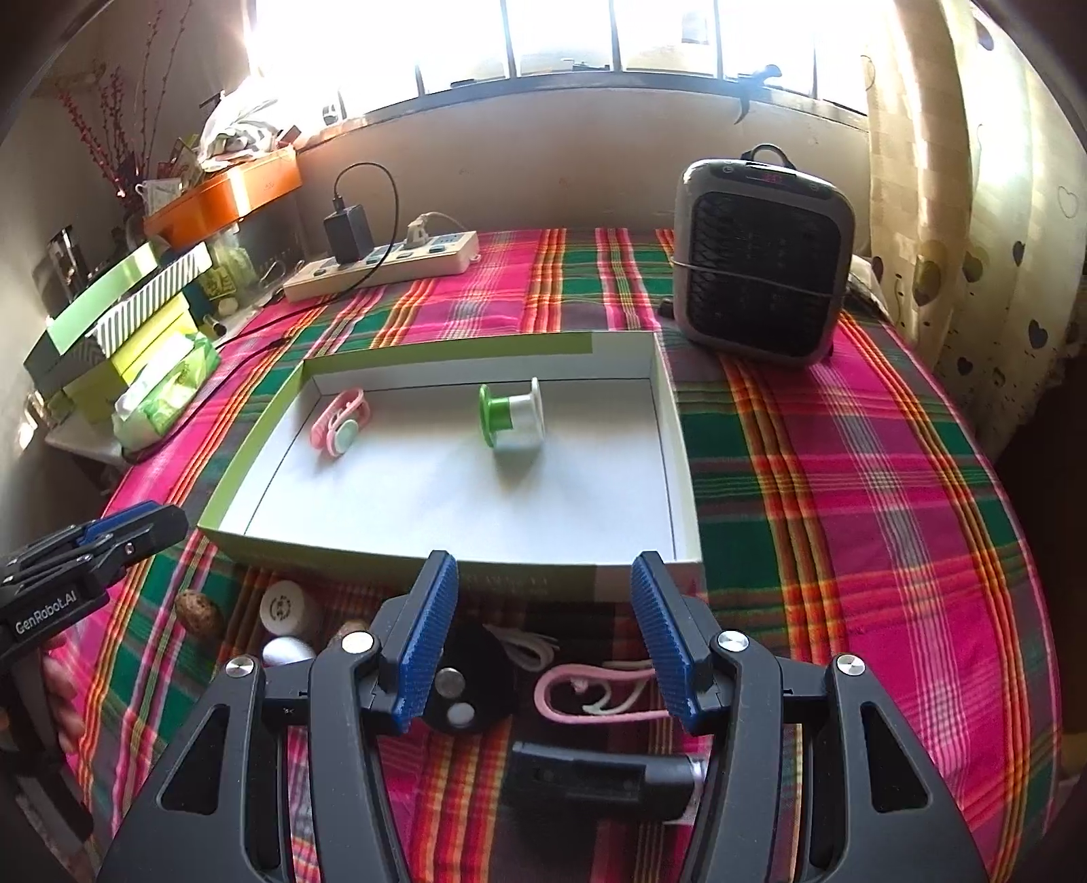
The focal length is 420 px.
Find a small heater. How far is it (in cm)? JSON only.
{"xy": [763, 266], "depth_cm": 20.6}
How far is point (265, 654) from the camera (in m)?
0.134
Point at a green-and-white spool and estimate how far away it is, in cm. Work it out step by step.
Location: (514, 422)
Edge pixels: (480, 420), (542, 414)
Span in pixels = sqrt((542 - 480)^2 + (420 - 414)^2) = 62 px
Physical span ≈ 3.1 cm
Depth = focal length * physical span / span in pixels = 420 * 3.1 / 62 = 21.0 cm
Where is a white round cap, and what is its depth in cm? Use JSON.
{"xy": [287, 609], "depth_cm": 15.2}
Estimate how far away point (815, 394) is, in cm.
23.3
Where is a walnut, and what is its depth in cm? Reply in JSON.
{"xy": [198, 613], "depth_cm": 14.5}
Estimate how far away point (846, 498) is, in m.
0.179
